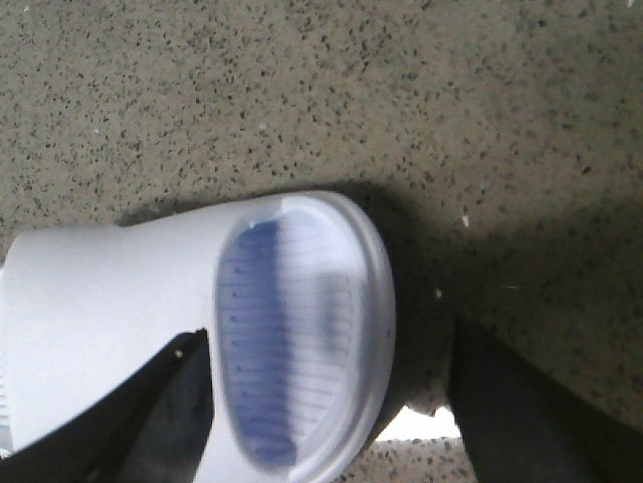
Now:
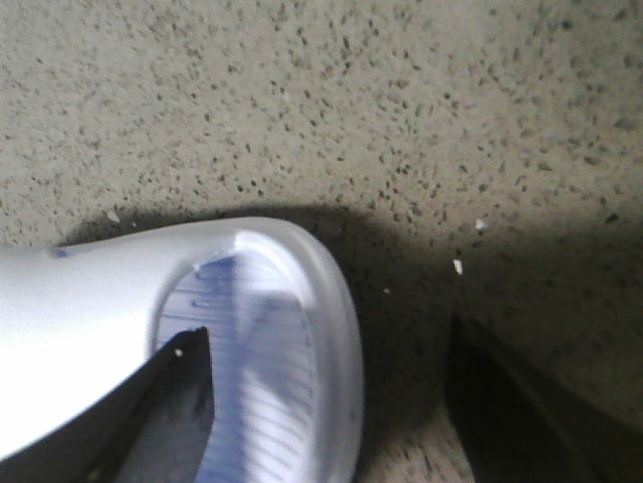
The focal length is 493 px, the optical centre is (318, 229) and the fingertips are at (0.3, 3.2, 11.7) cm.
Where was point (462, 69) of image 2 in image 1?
[462, 62]
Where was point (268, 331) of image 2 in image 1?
[314, 281]
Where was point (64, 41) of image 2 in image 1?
[106, 58]
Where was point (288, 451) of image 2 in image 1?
[328, 380]
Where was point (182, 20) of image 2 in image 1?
[218, 34]
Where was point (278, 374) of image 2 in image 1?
[320, 317]
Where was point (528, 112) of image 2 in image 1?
[516, 91]
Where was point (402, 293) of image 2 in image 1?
[419, 248]
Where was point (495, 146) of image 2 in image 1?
[491, 120]
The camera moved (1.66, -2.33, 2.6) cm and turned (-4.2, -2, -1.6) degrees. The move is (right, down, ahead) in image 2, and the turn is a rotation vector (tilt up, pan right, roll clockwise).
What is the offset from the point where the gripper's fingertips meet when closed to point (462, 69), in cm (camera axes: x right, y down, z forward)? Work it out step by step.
In image 1: (462, 62)
Lens distortion: small
Without the rotation = (462, 62) rotated by (4.2, 2, 1.6) degrees = (491, 23)
Disparity in y = 23 - 69 = -46 px
Pixels from centre = 23 - 229 = -206 px
Depth = (focal length * move down - pixels from centre * move ahead) / disparity = (493 * (-2.33) - (-206) * 2.6) / (-46) = (-1148.69 - (-535.6)) / (-46) = -613.09 / (-46) = 13.3 cm
Right of the camera = (x - centre x) * depth / focal length = (462 - 318) * 13.3 / 493 = 3.9 cm
Down from the camera = (y - centre y) * depth / focal length = (69 - 229) * 13.3 / 493 = -4.3 cm
From the fingertips = (right, down, depth) - fingertips = (3.9, -4.3, 13.3) - (0.3, 3.2, 11.7) = (3.6, -7.5, 1.6) cm
Would the fingertips close on that exact spot? no
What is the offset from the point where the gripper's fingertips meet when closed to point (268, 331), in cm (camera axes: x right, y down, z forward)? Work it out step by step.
In image 1: (314, 281)
Lens distortion: small
Without the rotation = (314, 281) rotated by (4.2, 2, 1.6) degrees = (330, 245)
Disparity in y = 245 - 331 = -86 px
Pixels from centre = 245 - 229 = 16 px
Depth = (focal length * move down - pixels from centre * move ahead) / disparity = (493 * (-2.33) - 16 * 2.6) / (-86) = (-1148.69 - 41.6) / (-86) = -1190.29 / (-86) = 13.8 cm
Right of the camera = (x - centre x) * depth / focal length = (268 - 318) * 13.8 / 493 = -1.4 cm
Down from the camera = (y - centre y) * depth / focal length = (331 - 229) * 13.8 / 493 = 2.9 cm
From the fingertips = (right, down, depth) - fingertips = (-1.4, 2.9, 13.8) - (0.3, 3.2, 11.7) = (-1.7, -0.3, 2.1) cm
Would the fingertips close on that exact spot? no
